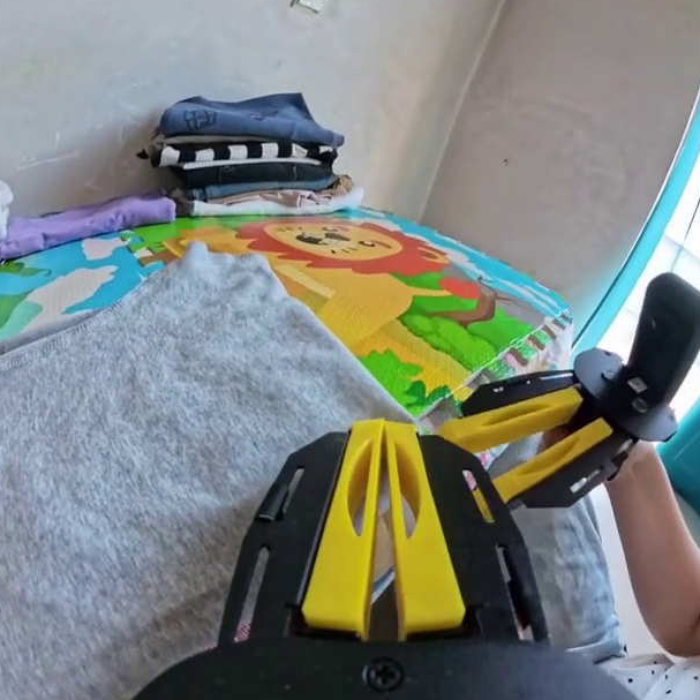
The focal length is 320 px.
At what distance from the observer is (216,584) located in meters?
0.12

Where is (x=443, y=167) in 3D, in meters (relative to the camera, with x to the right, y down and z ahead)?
(0.500, -1.083, 1.725)

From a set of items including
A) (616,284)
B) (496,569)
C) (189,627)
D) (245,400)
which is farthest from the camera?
(616,284)

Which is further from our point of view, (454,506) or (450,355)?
(450,355)

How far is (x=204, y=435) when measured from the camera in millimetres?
185

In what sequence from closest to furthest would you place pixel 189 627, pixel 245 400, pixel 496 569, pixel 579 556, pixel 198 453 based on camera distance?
1. pixel 496 569
2. pixel 189 627
3. pixel 198 453
4. pixel 245 400
5. pixel 579 556

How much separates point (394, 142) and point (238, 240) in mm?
1286

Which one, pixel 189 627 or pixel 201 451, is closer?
pixel 189 627

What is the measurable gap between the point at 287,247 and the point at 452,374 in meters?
0.39

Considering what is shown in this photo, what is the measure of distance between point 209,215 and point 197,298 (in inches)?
22.38

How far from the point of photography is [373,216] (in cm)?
100.0

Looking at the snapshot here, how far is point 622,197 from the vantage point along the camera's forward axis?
1133mm

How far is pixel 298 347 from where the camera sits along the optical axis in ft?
0.84

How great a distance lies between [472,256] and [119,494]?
0.85m

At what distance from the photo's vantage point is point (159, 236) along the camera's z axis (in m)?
0.57

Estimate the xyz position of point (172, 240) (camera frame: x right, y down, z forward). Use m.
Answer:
(-0.330, -0.213, 0.558)

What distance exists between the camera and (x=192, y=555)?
0.13 m

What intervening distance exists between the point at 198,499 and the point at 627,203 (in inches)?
73.52

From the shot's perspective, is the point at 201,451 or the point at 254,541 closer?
the point at 254,541

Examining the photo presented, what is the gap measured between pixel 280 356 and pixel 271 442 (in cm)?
7.8

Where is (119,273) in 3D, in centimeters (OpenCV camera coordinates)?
(-33.8, -12.5, 41.7)

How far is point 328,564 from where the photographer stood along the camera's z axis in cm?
6.3

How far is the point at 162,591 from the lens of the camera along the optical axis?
0.11m
